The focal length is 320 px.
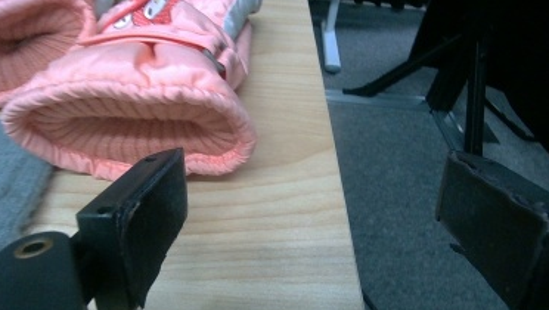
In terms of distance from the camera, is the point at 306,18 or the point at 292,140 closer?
the point at 292,140

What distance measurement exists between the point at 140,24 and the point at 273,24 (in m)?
0.14

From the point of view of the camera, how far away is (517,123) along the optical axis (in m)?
1.23

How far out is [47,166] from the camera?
0.15 metres

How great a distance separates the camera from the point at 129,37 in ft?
0.48

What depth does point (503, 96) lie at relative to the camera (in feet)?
4.38

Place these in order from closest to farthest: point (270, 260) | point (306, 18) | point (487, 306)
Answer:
point (270, 260)
point (306, 18)
point (487, 306)

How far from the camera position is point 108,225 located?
0.201ft

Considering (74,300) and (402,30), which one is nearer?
(74,300)

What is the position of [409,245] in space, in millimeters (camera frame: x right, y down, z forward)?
(350, 235, 825)

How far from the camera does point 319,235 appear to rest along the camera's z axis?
138 millimetres

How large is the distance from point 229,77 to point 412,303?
29.70 inches

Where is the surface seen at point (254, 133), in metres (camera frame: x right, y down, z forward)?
(-0.008, -0.009, 0.136)

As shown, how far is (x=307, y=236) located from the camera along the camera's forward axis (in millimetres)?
138

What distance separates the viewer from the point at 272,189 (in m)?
0.15

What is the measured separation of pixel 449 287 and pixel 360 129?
0.58 metres

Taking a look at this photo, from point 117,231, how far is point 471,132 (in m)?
1.19

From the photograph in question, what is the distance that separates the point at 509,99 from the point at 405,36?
29.51 inches

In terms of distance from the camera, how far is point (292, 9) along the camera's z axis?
318 mm

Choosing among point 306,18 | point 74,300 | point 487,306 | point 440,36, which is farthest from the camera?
point 440,36

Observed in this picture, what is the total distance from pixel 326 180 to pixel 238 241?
5.5 centimetres

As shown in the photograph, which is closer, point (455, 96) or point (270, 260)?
point (270, 260)

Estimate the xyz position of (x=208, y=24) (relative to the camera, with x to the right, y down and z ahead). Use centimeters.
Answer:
(-3.5, -6.9, 17.0)
